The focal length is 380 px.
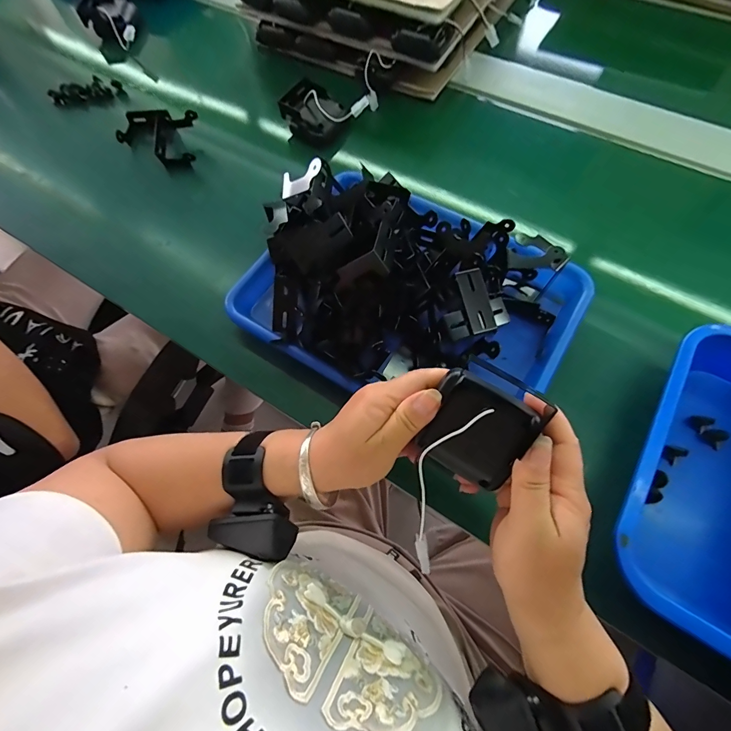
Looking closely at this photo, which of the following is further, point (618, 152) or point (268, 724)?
point (618, 152)

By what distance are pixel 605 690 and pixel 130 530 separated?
0.34 meters

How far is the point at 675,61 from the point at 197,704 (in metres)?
1.17

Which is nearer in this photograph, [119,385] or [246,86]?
[119,385]

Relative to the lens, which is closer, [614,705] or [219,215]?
[614,705]

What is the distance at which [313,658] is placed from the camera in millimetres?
229

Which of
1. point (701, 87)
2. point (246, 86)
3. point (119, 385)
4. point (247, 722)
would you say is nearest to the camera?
point (247, 722)

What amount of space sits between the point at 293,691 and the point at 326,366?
0.26 metres

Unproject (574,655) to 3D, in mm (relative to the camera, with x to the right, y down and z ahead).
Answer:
(121, 168, 219)

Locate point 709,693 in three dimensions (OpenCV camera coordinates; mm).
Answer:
(588, 560, 647)

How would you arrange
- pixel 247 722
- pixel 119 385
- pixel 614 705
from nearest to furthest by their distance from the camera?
pixel 247 722, pixel 614 705, pixel 119 385

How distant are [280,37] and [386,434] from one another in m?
0.69

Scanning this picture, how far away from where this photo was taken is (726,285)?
801mm

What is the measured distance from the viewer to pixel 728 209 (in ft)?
2.55

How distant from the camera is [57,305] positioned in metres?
0.82

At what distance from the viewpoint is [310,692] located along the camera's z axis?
213 mm

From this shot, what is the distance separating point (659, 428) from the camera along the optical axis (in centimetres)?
31.9

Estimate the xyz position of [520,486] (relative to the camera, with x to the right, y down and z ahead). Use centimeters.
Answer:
(9.5, 7.5, 23.3)

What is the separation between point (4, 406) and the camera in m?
0.41

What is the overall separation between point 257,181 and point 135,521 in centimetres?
60.2

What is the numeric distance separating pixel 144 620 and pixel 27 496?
0.412ft

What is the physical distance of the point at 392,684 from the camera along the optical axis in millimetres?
230

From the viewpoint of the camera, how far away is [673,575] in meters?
0.35
